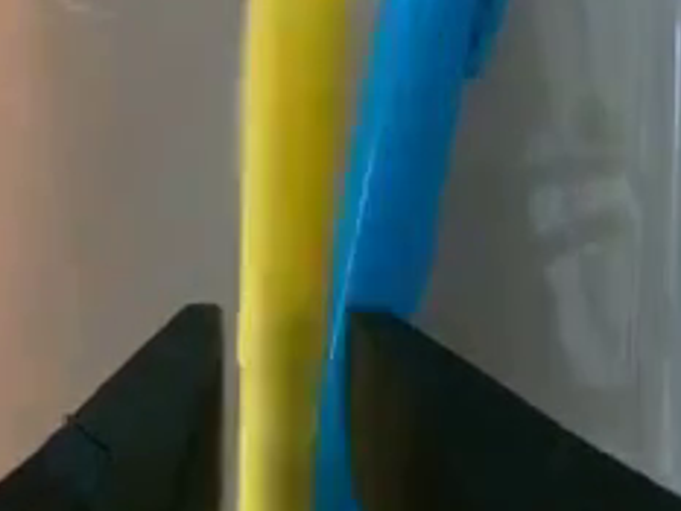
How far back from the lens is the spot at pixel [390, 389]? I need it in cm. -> 9.1 cm
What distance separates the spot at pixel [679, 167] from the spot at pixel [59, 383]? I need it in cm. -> 10.4 cm
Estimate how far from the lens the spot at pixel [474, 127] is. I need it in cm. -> 15.1 cm
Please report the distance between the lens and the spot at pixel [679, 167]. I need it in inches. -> 5.8 in
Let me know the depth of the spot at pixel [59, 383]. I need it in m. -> 0.157 m
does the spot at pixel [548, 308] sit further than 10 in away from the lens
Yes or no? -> no
